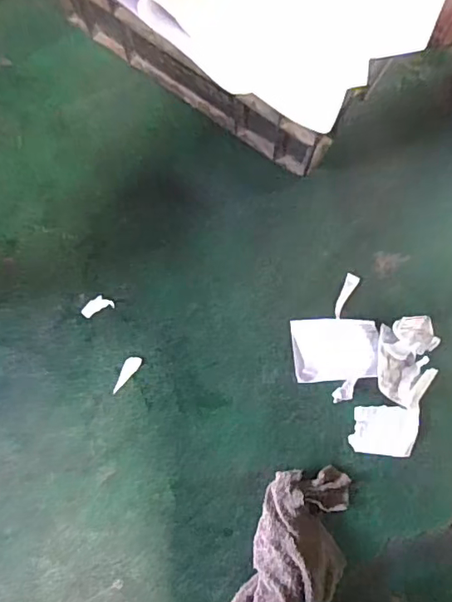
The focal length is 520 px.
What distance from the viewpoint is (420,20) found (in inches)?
19.51

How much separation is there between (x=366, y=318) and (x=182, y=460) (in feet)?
0.85

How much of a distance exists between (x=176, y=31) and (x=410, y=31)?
19.8 centimetres

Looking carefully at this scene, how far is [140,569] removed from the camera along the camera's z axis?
53.7cm

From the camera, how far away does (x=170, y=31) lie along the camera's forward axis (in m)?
0.48

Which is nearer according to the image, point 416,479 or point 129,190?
point 416,479

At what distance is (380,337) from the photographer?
57.9 cm

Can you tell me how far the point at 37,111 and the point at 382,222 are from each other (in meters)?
0.42

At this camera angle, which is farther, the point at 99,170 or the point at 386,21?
the point at 99,170

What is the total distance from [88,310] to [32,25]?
0.34m

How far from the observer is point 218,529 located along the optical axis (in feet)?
1.80

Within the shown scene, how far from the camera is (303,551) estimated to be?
0.53 m

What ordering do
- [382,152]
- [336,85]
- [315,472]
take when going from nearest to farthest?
[336,85] → [315,472] → [382,152]

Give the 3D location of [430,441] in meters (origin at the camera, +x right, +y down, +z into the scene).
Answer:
(0.226, 0.160, 0.563)

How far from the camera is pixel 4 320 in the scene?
0.59 meters

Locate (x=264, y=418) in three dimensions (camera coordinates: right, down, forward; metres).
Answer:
(0.043, 0.139, 0.575)

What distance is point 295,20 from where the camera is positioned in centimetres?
51.1

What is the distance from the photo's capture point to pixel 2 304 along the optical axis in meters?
0.60

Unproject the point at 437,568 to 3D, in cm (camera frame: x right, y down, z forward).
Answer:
(23.3, 29.8, 53.6)

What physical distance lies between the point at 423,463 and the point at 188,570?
0.947 feet

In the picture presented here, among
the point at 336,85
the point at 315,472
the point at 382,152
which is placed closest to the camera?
the point at 336,85

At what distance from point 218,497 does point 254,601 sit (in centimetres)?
11.8

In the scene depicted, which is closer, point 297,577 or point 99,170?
point 297,577
